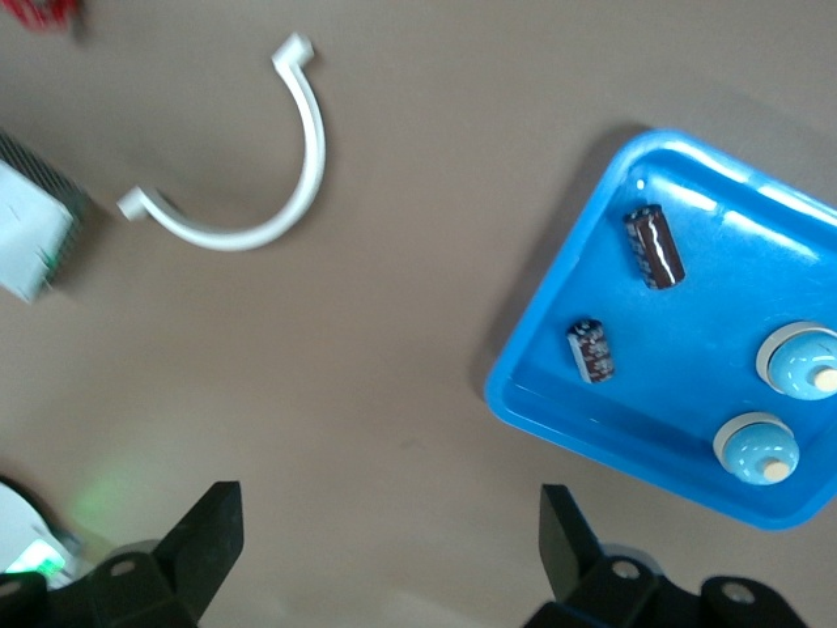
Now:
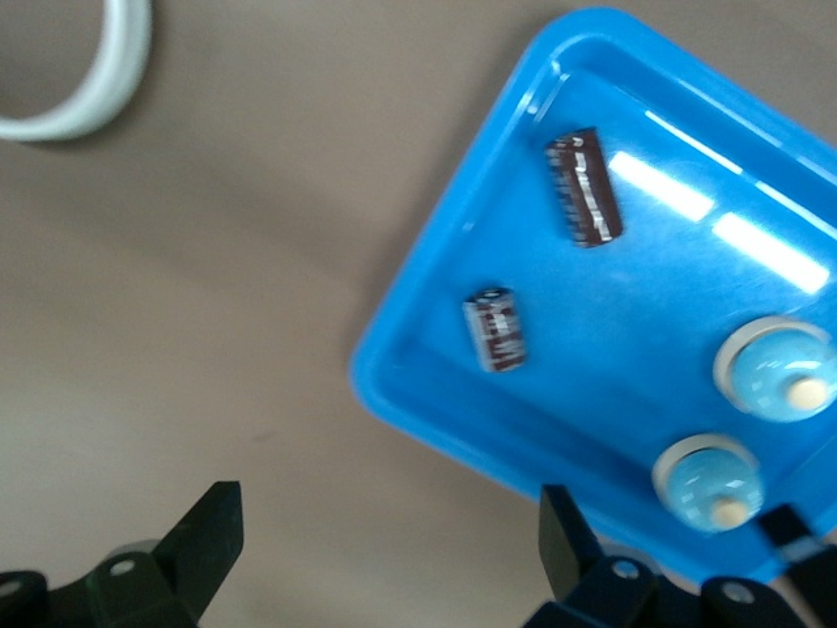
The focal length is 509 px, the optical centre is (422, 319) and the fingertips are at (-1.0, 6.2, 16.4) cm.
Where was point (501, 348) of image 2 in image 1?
[598, 365]
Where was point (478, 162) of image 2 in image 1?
[581, 239]
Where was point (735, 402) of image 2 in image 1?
[774, 386]
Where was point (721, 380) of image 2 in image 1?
[762, 370]
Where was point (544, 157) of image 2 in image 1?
[624, 228]
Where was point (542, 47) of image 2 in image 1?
[624, 157]
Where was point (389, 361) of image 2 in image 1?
[512, 381]
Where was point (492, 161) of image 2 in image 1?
[589, 234]
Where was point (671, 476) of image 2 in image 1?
[728, 446]
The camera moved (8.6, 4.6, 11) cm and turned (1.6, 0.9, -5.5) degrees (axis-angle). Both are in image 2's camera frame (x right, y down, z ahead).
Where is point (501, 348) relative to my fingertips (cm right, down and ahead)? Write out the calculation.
Match in image 1: (598, 365)
Lens distortion: small
With the camera's turn undone = (598, 365) rotated by (-1.6, -0.9, 5.5) degrees = (584, 395)
Shift in x = 584 - 501 = 83 px
Pixels from centre = 584 - 422 = 162 px
Depth = (focal length * move right - pixels from centre * move ahead) / shift = (509 * 8.6 - 162 * 11) / 83 = (4377.4 - 1782) / 83 = 2595.4 / 83 = 31.3 cm
Right of the camera = (x - centre x) * depth / focal length = (501 - 422) * 31.3 / 509 = 4.9 cm
Down from the camera = (y - centre y) * depth / focal length = (348 - 319) * 31.3 / 509 = 1.8 cm
From the fingertips = (right, down, depth) - fingertips = (4.9, 1.8, 31.3) - (-1.0, 6.2, 16.4) = (5.9, -4.4, 14.9) cm
If I closed now, would that point be between the fingertips? no
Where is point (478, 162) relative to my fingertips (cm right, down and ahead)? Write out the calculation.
Match in image 1: (581, 239)
Lens distortion: small
With the camera's turn undone = (581, 239) rotated by (-1.6, -0.9, 5.5) degrees = (578, 269)
Shift in y = 269 - 162 = 107 px
Pixels from centre = 269 - 319 = -50 px
Depth = (focal length * move down - pixels from centre * move ahead) / shift = (509 * 4.6 - (-50) * 11) / 107 = (2341.4 - (-550)) / 107 = 2891.4 / 107 = 27.0 cm
Right of the camera = (x - centre x) * depth / focal length = (478 - 422) * 27.0 / 509 = 3.0 cm
Down from the camera = (y - centre y) * depth / focal length = (162 - 319) * 27.0 / 509 = -8.3 cm
From the fingertips = (right, down, depth) - fingertips = (3.0, -8.3, 27.0) - (-1.0, 6.2, 16.4) = (4.0, -14.5, 10.6) cm
If I closed now, would that point be between the fingertips? no
